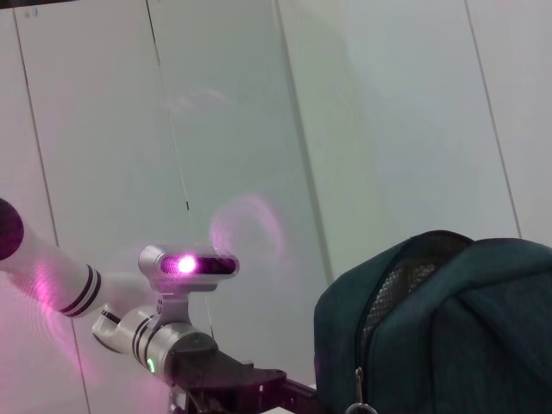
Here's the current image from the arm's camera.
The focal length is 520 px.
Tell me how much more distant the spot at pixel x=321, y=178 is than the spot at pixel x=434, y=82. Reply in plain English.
The spot at pixel x=321, y=178 sits 530 mm further back.
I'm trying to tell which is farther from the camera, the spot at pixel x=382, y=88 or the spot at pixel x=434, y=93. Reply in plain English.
My answer is the spot at pixel x=382, y=88.
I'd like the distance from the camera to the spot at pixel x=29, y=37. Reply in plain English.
The spot at pixel x=29, y=37 sits about 1420 mm away.
